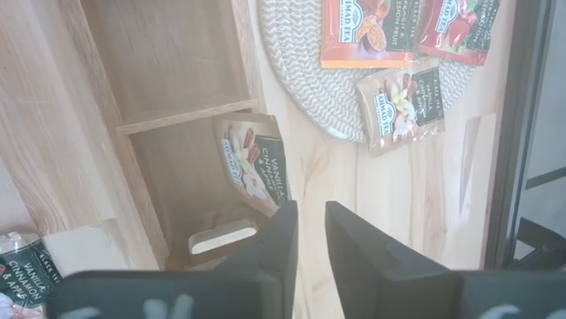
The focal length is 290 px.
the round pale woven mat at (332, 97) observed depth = 211 mm
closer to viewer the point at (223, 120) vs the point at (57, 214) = the point at (223, 120)
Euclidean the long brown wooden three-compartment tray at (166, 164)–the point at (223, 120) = 60 mm
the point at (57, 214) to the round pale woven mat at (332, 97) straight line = 199 mm
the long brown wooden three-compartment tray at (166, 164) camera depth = 190 mm
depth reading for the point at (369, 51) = 207 mm
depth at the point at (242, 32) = 145 mm
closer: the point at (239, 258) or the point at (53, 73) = the point at (239, 258)
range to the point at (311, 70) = 201 mm
